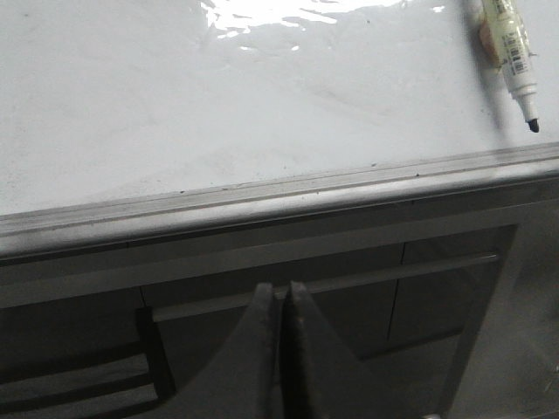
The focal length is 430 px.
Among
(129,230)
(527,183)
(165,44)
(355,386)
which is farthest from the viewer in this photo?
(527,183)

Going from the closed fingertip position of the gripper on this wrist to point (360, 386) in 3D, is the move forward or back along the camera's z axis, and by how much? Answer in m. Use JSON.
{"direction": "back", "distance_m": 0.047}

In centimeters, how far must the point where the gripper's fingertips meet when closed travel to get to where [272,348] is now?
3.4

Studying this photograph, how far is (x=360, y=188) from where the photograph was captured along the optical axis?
24.5 cm

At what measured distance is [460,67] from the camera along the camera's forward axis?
0.877ft

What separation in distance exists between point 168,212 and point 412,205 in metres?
0.141

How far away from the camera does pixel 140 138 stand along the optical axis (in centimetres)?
23.7

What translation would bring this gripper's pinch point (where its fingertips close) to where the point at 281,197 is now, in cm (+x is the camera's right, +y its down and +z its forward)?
(0.1, -3.0, 12.2)

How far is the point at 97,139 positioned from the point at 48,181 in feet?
0.108

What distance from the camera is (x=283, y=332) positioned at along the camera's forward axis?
9.9cm

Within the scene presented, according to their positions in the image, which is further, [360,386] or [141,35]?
[141,35]

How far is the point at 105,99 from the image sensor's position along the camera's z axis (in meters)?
0.236

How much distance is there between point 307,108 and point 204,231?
9.2 centimetres

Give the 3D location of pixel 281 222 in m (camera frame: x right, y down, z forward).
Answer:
(0.001, 0.017, 0.242)

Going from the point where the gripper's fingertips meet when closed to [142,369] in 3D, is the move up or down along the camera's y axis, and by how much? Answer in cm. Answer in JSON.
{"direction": "down", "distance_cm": 11.1}

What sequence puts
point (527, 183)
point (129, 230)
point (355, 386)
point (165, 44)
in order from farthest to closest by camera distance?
1. point (527, 183)
2. point (165, 44)
3. point (129, 230)
4. point (355, 386)

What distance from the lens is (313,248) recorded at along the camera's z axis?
269 mm

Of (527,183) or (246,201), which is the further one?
(527,183)

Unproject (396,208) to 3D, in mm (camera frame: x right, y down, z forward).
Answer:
(69, 10, 255)

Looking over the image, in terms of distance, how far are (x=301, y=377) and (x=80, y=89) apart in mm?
215

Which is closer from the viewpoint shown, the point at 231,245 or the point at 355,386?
the point at 355,386

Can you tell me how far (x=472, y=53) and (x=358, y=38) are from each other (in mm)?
73

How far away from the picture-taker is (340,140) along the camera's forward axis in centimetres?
25.2

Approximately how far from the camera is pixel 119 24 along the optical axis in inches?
9.47

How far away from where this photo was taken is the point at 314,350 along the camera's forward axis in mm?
80

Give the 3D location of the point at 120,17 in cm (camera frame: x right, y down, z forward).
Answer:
(-8.9, -9.7, 24.1)

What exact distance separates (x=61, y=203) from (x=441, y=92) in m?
0.226
